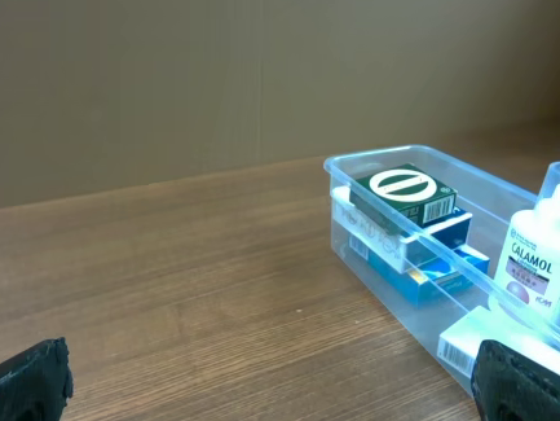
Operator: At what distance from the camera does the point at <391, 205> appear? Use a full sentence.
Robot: Looking through the camera, the point at <391, 205> is about 34.4 centimetres away.
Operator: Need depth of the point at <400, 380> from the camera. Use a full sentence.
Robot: The point at <400, 380> sits 30.8 centimetres from the camera.
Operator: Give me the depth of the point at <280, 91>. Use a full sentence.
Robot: Along the camera's viewing axis, the point at <280, 91> is 64.0 centimetres out.
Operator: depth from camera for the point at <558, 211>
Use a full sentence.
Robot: The point at <558, 211> appears at a camera distance of 29.1 centimetres.
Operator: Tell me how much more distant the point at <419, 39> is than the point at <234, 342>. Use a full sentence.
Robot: The offset in depth of the point at <419, 39> relative to the point at <234, 342> is 36.0 centimetres.
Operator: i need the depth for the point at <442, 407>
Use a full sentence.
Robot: In camera coordinates, the point at <442, 407> has a depth of 28.9 centimetres.
